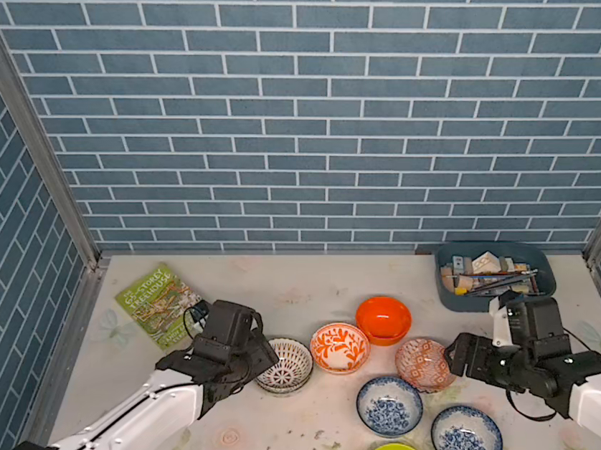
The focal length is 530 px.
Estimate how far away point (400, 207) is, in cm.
116.7
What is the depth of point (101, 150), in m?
1.055
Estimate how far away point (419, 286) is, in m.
1.177
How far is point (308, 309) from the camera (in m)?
1.132
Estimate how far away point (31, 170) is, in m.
1.032
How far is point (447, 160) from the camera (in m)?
1.078
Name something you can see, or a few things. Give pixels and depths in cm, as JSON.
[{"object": "plain orange bowl", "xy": [382, 320], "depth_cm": 108.5}, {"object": "art supplies in bin", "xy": [487, 274], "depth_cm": 116.8}]
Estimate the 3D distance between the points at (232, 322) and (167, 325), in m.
0.418
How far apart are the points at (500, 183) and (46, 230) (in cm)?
95.5
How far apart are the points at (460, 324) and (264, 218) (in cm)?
49.0
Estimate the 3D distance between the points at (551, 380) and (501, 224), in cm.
65.6
